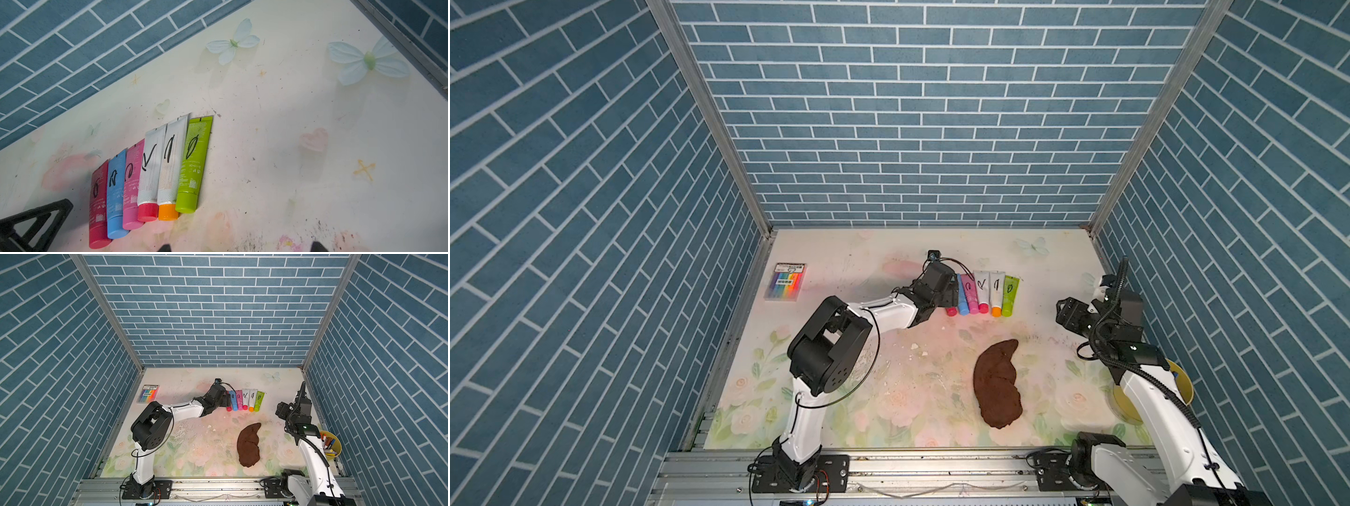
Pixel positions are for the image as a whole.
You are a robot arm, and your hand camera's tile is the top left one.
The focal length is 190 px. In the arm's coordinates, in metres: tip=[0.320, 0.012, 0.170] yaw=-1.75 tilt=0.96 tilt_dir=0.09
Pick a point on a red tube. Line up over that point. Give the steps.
Red tube: at (98, 198)
Where the gripper would land: (282, 242)
Error right in the image ≈ -0.318 m
Error up in the image ≈ 0.061 m
Image right, in the arm's axes = (cos(yaw), sin(yaw)) = (cos(-1.75), sin(-1.75)) = (-0.178, -0.984)
Image up, in the arm's axes = (-sin(yaw), cos(yaw)) = (0.984, -0.178)
Move = error right · image right + error up · image up = -0.318 · (-0.178, -0.984) + 0.061 · (0.984, -0.178) = (0.117, 0.302) m
Target = tip + move = (0.320, 0.012) + (0.117, 0.302) = (0.437, 0.314) m
Length of the move = √(0.117² + 0.302²) = 0.324 m
Lined up before the move (within 0.02 m)? 0.324 ≥ 0.02, so no
